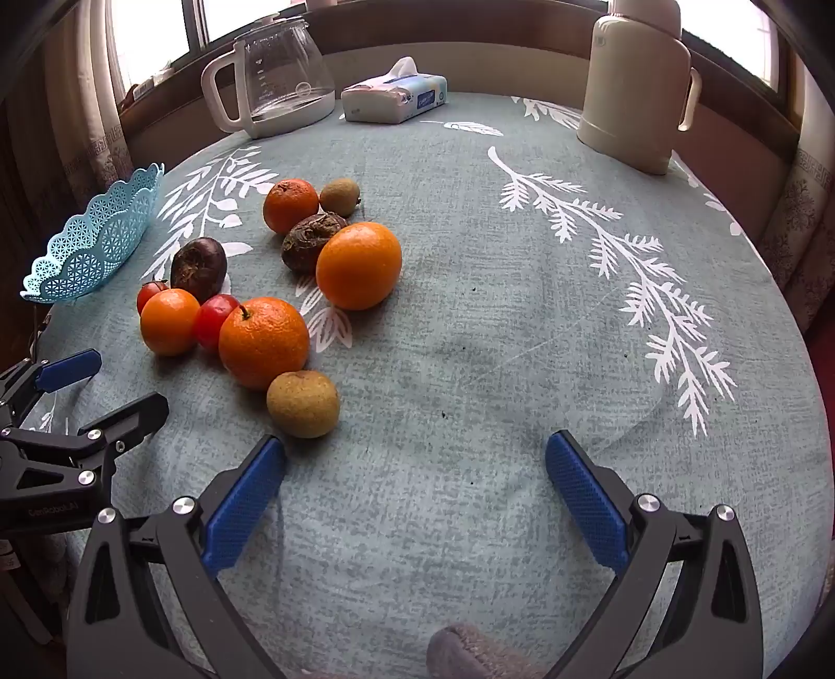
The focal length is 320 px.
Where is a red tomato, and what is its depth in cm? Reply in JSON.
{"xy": [215, 307], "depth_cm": 13.4}
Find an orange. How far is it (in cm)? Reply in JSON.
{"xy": [358, 267], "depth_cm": 13.2}
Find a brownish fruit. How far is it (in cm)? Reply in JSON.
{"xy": [302, 246], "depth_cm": 15.9}
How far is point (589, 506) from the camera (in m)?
0.073
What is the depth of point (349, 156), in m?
0.260
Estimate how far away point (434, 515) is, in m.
0.096
